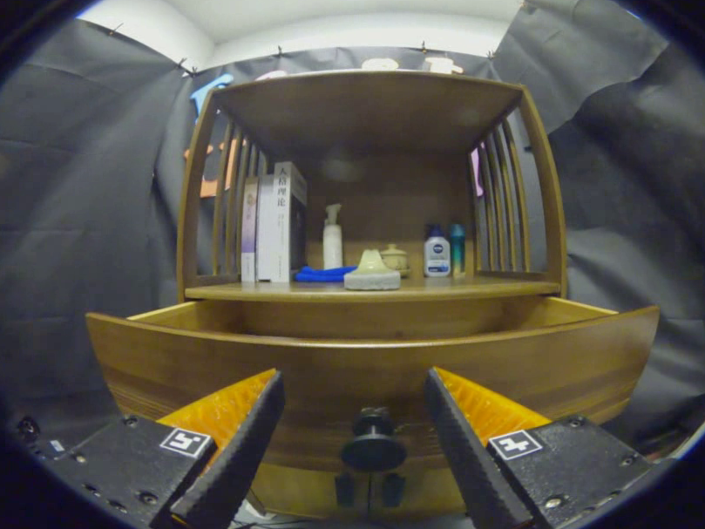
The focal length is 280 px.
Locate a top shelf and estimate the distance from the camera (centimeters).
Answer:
[367, 105], 44.4 centimeters

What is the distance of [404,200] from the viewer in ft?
2.23

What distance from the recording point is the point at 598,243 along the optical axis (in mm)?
652

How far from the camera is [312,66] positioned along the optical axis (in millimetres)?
1024

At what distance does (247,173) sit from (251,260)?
217mm

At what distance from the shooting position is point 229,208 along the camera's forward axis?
0.49 m

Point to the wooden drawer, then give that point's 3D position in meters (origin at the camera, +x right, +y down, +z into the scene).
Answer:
[370,372], at (0.010, 0.072, 0.151)

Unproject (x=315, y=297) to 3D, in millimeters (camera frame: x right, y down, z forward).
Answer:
(-45, 45, 332)

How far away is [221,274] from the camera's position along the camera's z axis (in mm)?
461

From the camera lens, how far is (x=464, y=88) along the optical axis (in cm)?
35.3

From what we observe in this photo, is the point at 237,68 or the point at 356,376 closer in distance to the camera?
the point at 356,376

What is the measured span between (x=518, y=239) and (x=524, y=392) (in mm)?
402

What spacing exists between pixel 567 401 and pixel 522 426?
0.452 feet

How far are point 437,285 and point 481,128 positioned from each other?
0.41 m

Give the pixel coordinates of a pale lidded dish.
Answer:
(396,261)

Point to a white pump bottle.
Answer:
[332,239]

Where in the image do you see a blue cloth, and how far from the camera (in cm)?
[321, 274], 54.0 cm

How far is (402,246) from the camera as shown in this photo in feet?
2.23

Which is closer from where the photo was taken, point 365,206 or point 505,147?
point 505,147

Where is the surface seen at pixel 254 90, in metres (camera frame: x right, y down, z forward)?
(-0.170, -0.341, 0.366)

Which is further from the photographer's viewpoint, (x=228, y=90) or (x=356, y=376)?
(x=228, y=90)

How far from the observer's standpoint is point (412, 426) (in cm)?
14.9
